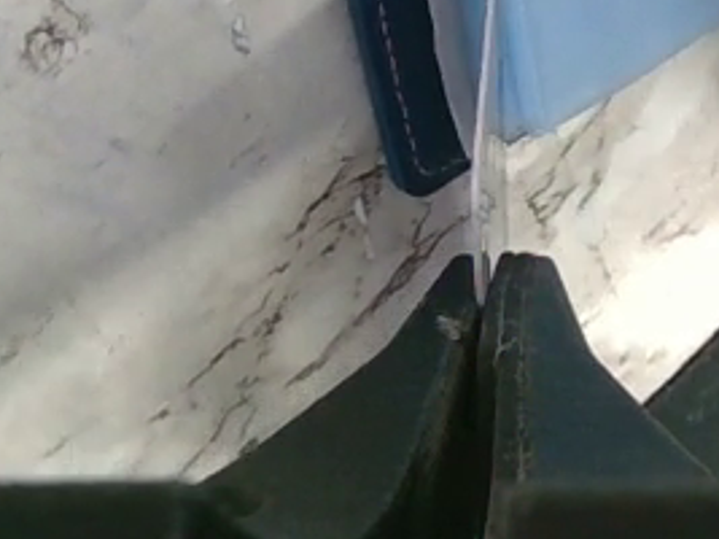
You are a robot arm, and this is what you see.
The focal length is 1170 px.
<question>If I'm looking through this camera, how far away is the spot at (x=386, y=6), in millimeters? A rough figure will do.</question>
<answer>Its depth is about 160 mm.</answer>
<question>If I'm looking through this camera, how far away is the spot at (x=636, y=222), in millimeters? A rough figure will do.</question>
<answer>Its depth is about 223 mm.</answer>
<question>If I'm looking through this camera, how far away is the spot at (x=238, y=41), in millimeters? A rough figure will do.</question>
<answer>Its depth is about 157 mm.</answer>
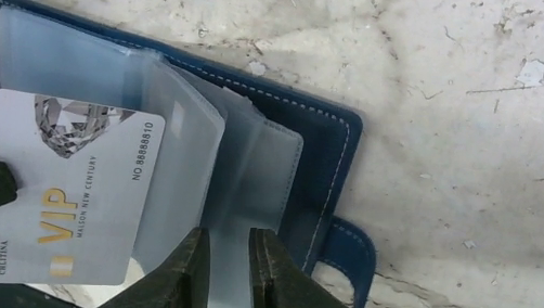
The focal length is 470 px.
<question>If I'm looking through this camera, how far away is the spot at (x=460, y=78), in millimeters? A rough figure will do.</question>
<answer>Its depth is about 141 mm.</answer>
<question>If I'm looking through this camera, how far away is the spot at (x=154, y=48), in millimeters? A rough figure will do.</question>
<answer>Its depth is about 173 mm.</answer>
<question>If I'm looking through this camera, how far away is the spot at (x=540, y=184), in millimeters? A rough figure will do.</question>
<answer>Its depth is about 144 mm.</answer>
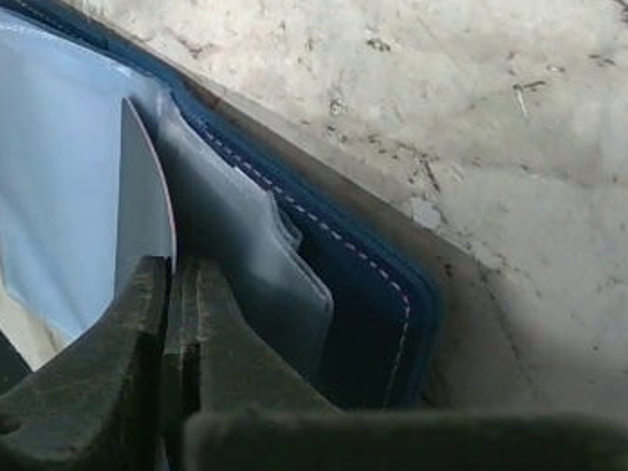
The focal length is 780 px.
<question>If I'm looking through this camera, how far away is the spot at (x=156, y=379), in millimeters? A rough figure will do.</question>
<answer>Its depth is about 90 mm.</answer>
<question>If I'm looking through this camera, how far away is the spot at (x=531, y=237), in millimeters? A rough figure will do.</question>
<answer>Its depth is about 114 mm.</answer>
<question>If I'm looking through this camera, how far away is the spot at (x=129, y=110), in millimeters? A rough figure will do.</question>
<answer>Its depth is about 163 mm.</answer>
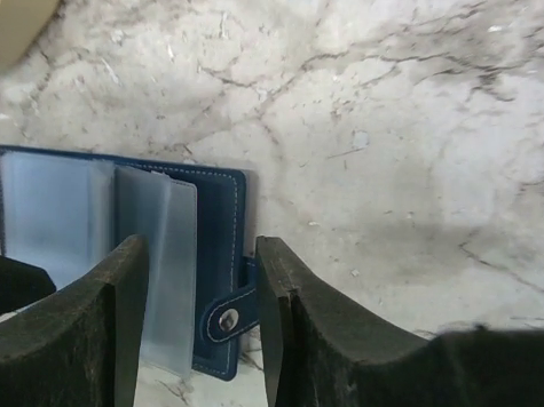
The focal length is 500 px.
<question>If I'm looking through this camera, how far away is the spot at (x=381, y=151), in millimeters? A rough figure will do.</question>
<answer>Its depth is about 210 mm.</answer>
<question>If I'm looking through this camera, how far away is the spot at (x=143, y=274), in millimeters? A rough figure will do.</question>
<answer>Its depth is about 137 mm.</answer>
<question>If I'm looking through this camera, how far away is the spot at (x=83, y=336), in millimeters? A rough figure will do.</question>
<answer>Its depth is about 78 mm.</answer>
